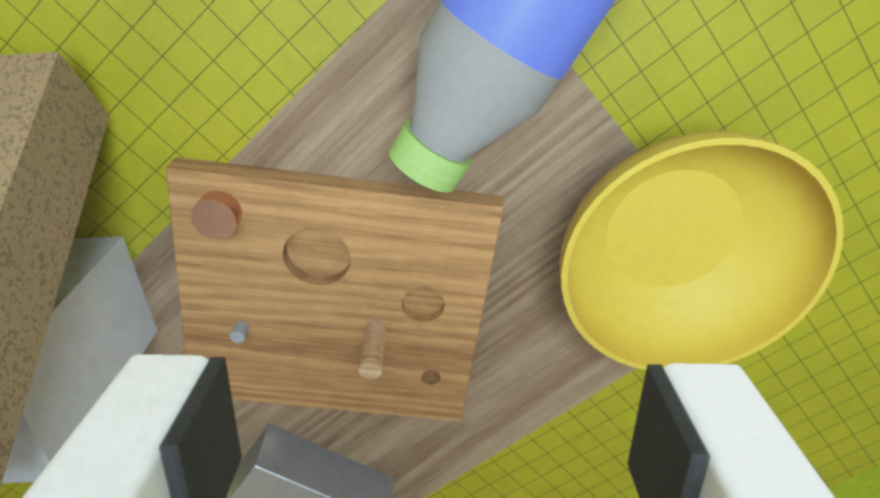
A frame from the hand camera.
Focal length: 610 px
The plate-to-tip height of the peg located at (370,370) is 3.1 centimeters.
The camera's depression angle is 60 deg.
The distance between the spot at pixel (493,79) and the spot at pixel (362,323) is 14.6 centimeters.
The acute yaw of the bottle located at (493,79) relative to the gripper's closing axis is 61 deg.
